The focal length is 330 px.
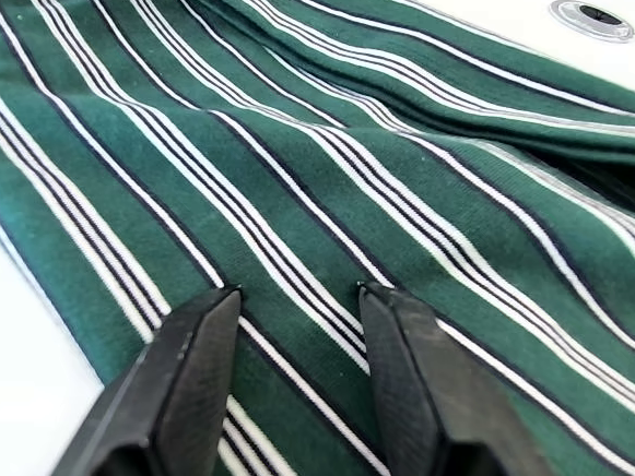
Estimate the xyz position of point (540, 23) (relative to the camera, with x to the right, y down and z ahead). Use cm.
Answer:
(14.9, -14.4, 23.1)

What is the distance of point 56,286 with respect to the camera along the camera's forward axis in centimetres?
9.3

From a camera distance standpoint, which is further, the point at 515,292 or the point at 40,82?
the point at 40,82

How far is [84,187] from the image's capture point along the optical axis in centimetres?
10.8

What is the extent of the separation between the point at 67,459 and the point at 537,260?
4.81 inches

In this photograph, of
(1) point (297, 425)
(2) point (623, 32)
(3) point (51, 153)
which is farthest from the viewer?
(2) point (623, 32)

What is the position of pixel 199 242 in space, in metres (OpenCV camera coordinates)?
(-0.037, 0.002, 0.104)

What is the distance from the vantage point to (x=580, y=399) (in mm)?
85

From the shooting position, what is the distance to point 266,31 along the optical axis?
0.579ft

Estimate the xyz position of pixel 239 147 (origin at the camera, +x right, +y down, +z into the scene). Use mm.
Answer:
(-27, -31, 117)

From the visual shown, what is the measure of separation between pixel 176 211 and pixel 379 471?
0.094 meters

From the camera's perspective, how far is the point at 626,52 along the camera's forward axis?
8.65 inches

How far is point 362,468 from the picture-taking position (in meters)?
0.077

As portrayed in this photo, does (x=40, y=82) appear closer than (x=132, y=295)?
No

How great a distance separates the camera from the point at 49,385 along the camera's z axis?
86mm

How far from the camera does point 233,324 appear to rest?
87mm

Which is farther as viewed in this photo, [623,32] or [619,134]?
[623,32]

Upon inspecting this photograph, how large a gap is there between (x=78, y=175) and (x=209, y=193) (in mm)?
43

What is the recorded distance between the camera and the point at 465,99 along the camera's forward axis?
0.488ft

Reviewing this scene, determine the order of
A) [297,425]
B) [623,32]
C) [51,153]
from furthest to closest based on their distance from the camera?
[623,32] > [51,153] > [297,425]

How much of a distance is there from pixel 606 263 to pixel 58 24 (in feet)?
0.791

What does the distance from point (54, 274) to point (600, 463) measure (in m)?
0.152

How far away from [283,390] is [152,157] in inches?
3.50
